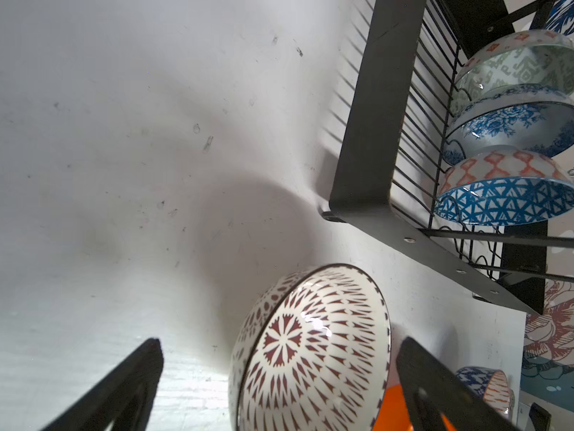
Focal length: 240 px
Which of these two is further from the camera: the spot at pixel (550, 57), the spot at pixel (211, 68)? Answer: spot at pixel (550, 57)
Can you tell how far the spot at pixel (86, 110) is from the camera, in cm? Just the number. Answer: 11.6
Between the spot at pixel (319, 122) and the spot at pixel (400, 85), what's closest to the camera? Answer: spot at pixel (400, 85)
